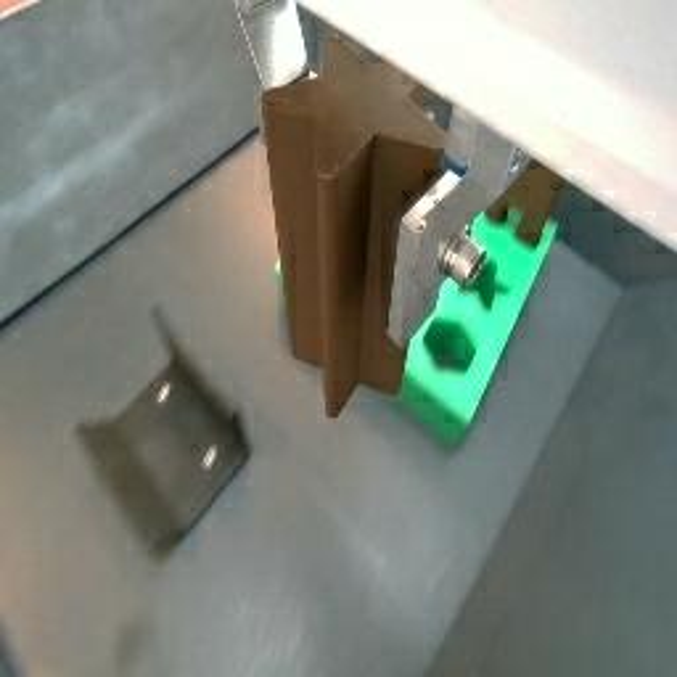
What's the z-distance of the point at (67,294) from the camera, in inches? 19.1
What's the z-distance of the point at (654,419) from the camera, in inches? 13.9
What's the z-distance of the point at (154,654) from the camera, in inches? 13.1
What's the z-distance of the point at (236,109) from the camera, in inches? 23.5
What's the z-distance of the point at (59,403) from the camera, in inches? 16.8
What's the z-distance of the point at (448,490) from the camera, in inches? 15.4
